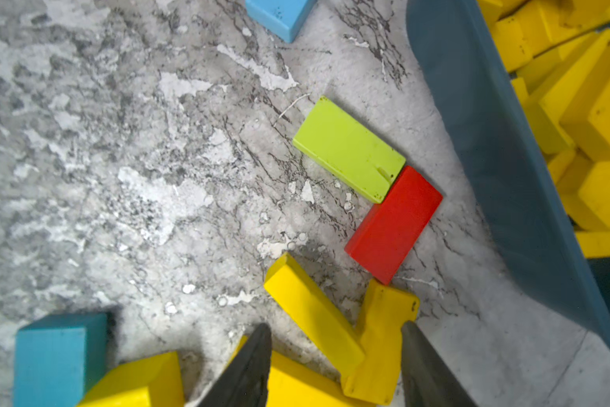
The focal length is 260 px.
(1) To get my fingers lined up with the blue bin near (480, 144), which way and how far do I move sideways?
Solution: Right 7.5 cm
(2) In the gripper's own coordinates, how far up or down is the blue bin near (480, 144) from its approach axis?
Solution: Up 4.5 cm
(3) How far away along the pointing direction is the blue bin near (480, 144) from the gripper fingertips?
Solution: 7.5 cm
